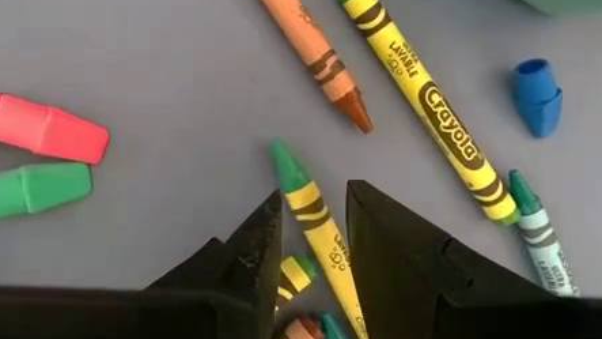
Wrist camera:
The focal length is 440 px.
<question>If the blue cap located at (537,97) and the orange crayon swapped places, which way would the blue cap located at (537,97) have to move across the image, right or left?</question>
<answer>left</answer>
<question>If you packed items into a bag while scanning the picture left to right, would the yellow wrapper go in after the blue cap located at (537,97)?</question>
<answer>no</answer>
